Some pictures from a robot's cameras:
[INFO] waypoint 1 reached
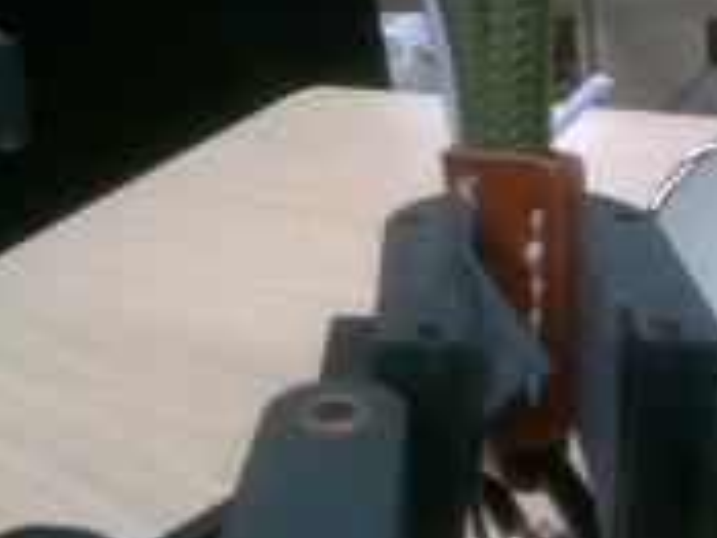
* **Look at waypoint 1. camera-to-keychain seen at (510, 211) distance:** 8 centimetres
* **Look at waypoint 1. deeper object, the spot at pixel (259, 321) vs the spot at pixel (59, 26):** The spot at pixel (59, 26)
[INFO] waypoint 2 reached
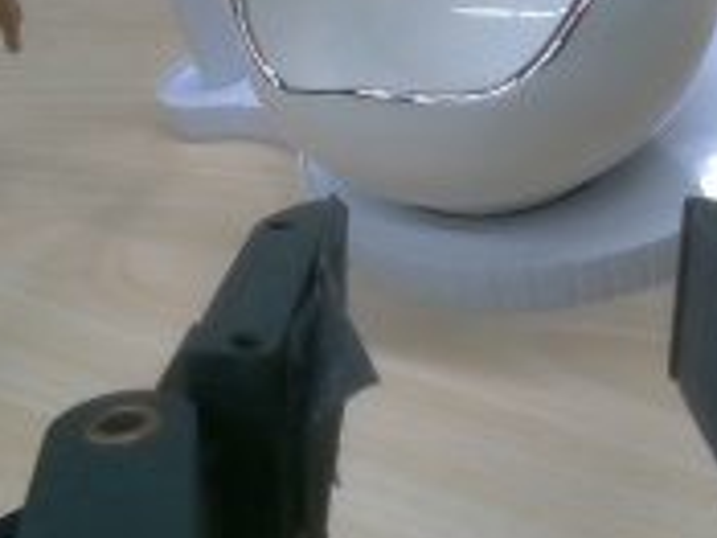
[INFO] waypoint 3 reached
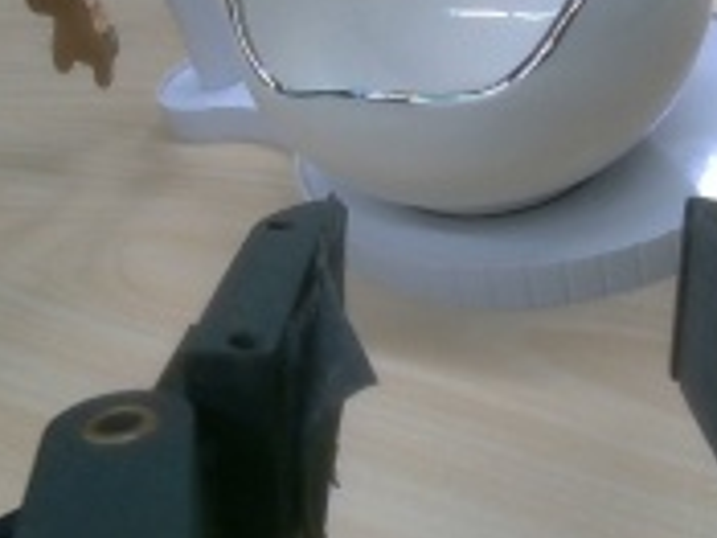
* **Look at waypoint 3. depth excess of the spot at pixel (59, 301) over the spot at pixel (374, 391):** 7 centimetres
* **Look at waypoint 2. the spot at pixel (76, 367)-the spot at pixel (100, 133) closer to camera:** The spot at pixel (76, 367)
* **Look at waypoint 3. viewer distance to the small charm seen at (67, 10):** 33 centimetres
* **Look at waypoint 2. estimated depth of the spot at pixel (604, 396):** 21 centimetres
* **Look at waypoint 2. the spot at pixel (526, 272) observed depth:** 24 centimetres
